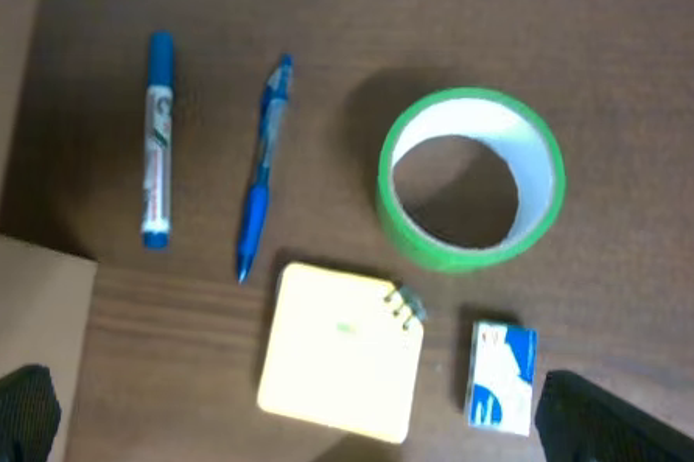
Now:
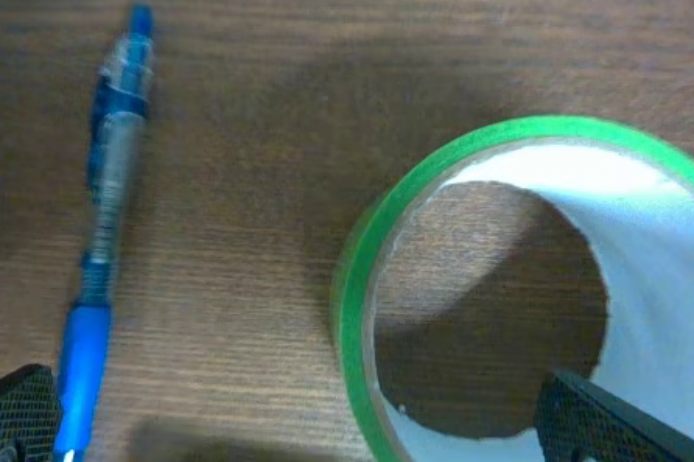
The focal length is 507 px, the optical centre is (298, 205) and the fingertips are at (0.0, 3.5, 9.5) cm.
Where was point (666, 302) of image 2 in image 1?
[528, 177]
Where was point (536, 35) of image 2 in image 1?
[479, 66]
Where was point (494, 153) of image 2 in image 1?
[438, 103]
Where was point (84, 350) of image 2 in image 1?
[257, 207]
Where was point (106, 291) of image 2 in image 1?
[268, 181]
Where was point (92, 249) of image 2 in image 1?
[263, 160]
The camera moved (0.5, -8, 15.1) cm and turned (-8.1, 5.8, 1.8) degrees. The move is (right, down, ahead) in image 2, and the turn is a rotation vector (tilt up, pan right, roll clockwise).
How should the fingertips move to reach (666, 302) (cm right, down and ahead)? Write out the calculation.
Same point in image 1: (528, 177)
Lens distortion: small
Without the rotation = (528, 177) rotated by (8.1, -5.8, -1.8) degrees = (470, 100)
Disparity in y = 100 - 302 = -202 px
Pixels from centre = 100 - 205 = -105 px
Depth = (focal length * move down - pixels from centre * move ahead) / disparity = (507 * (-8) - (-105) * 15.1) / (-202) = (-4056 - (-1585.5)) / (-202) = -2470.5 / (-202) = 12.2 cm
Right of the camera ~ 9.0 cm
Down from the camera ~ 2.4 cm
From the fingertips = (right, down, depth) - fingertips = (9.0, 2.4, 12.2) - (0.0, 3.5, 9.5) = (9.0, -1.1, 2.7) cm
Is that point where the fingertips would close? no
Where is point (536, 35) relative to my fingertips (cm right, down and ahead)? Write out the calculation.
Same point in image 1: (479, 66)
Lens distortion: small
Without the rotation = (479, 66) rotated by (8.1, -5.8, -1.8) degrees = (425, -14)
Disparity in x = 425 - 536 = -111 px
Pixels from centre = 425 - 298 = 127 px
Depth = (focal length * move right - pixels from centre * move ahead) / disparity = (507 * 0.5 - 127 * 15.1) / (-111) = (253.5 - 1917.7) / (-111) = -1664.2 / (-111) = 15.0 cm
Right of the camera = (x - centre x) * depth / focal length = (536 - 298) * 15.0 / 507 = 7.0 cm
Down from the camera = (y - centre y) * depth / focal length = (35 - 205) * 15.0 / 507 = -5.0 cm
From the fingertips = (right, down, depth) - fingertips = (7.0, -5.0, 15.0) - (0.0, 3.5, 9.5) = (7.0, -8.5, 5.5) cm
Is that point where the fingertips would close? no
